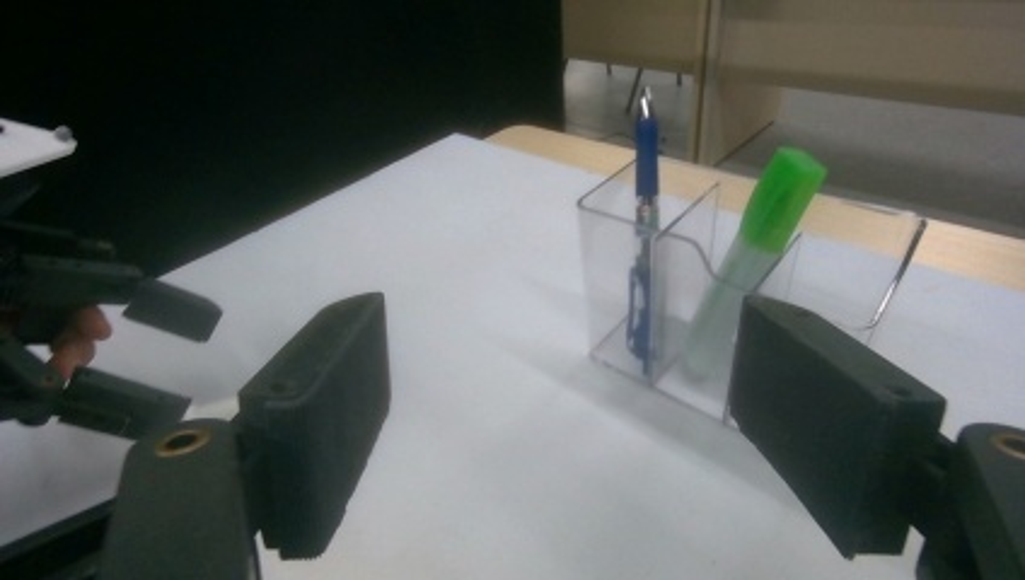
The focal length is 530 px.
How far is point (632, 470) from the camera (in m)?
0.25
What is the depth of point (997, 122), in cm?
191.8
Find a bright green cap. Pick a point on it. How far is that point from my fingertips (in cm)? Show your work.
Where the fingertips would meet: at (552, 321), depth ≈ 11.2 cm
Bright green cap: at (791, 180), depth ≈ 21.3 cm
Ahead = object depth - fingertip depth = 21.3 - 11.2 = 10.1 cm
Right of the fingertips ≈ 10.6 cm
Down from the fingertips ≈ -5.2 cm
Straight-line distance = √(ahead² + right² + down²) = √(10.1² + 10.6² + (-5.2)²) = 15.5 cm
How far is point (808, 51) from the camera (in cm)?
141.8
